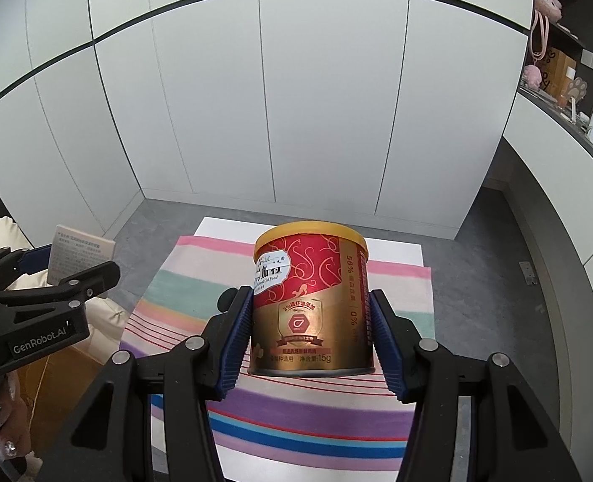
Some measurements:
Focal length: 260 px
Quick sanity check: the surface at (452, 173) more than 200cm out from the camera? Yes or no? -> No.
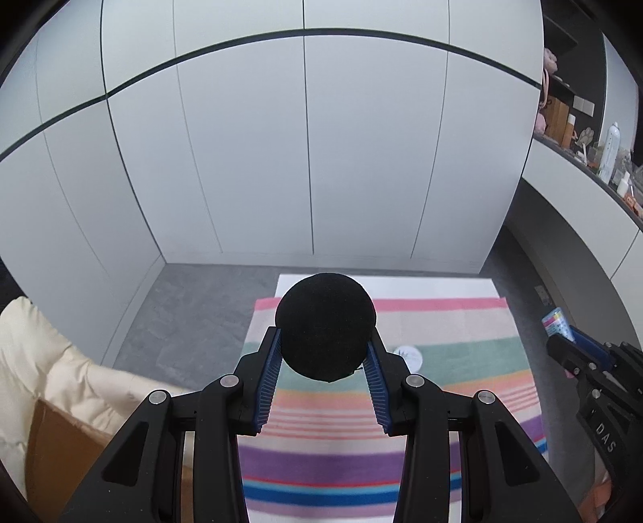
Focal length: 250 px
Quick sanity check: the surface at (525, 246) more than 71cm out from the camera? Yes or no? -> Yes.
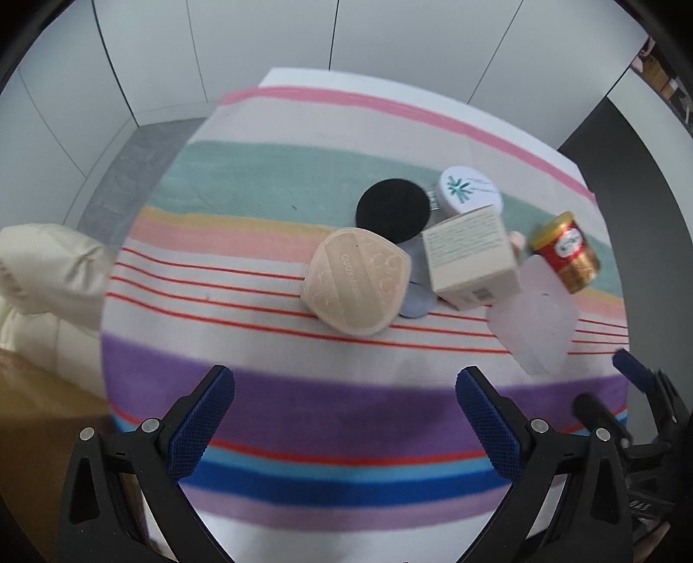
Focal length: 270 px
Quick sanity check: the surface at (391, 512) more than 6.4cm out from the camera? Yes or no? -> Yes.
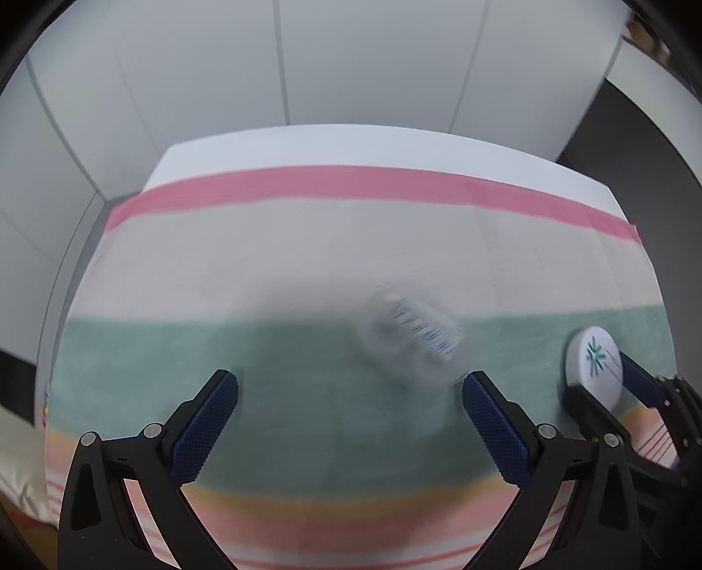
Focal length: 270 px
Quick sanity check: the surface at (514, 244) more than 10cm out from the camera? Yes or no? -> Yes.
